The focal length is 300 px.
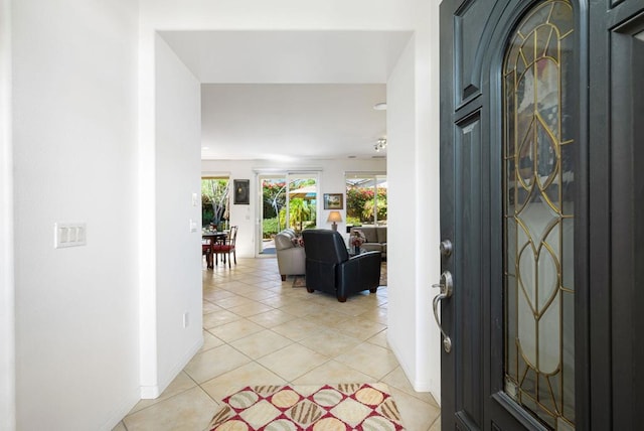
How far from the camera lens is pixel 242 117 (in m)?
4.70

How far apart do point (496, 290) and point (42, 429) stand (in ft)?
6.01

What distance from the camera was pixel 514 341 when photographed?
81 centimetres

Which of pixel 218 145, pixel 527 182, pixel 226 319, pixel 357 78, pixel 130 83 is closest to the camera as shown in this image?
pixel 527 182

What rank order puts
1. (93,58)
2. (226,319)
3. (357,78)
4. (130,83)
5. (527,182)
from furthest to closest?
(226,319)
(357,78)
(130,83)
(93,58)
(527,182)

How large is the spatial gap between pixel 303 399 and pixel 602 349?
1.82m

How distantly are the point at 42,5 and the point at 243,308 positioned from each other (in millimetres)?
3312

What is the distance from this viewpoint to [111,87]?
5.61ft

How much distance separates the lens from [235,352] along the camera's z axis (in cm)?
262

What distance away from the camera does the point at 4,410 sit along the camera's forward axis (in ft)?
3.65

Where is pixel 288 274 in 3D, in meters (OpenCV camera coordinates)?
(-0.59, 1.03, 5.32)

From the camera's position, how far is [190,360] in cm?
247

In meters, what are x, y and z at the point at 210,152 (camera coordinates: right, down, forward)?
(-2.66, -1.50, 7.25)

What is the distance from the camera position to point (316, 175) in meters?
8.38

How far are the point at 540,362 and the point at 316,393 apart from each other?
5.34ft

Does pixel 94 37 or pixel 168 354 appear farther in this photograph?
pixel 168 354

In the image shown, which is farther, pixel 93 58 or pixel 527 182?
pixel 93 58

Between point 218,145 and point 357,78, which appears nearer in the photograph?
point 357,78

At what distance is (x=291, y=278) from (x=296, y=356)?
314cm

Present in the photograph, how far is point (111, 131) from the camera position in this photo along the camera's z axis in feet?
5.62

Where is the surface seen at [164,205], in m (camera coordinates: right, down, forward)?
(-1.08, -0.07, 2.08)

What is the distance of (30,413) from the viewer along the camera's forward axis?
3.96 ft

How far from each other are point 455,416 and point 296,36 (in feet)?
7.26
